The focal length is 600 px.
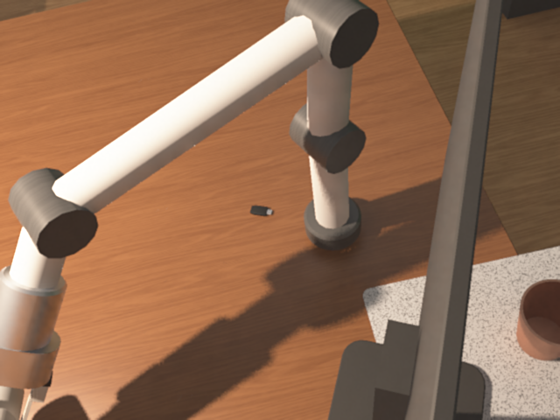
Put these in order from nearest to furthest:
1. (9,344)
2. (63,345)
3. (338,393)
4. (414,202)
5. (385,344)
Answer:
(385,344)
(9,344)
(338,393)
(63,345)
(414,202)

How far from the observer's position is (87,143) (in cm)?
98.7

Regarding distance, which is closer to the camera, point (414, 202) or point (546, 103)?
point (414, 202)

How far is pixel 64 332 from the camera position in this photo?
801 millimetres

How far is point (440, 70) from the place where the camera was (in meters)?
2.200

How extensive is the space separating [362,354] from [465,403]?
0.128 m

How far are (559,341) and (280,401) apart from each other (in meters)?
0.344

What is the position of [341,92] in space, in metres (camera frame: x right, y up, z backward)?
(0.062, 0.118, -0.601)

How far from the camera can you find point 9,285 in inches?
22.11

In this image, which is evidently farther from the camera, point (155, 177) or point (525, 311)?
point (155, 177)

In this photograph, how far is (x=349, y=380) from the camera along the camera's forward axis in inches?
28.12

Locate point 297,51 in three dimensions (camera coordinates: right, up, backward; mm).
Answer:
(15, 143, -539)

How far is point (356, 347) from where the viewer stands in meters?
0.735

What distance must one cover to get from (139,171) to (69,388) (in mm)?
359

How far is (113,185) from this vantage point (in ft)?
1.809

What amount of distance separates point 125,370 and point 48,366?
16.8cm

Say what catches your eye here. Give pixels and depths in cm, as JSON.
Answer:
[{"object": "plug", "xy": [260, 210], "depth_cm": 87.0}]

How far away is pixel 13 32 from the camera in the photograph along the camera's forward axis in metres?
1.169
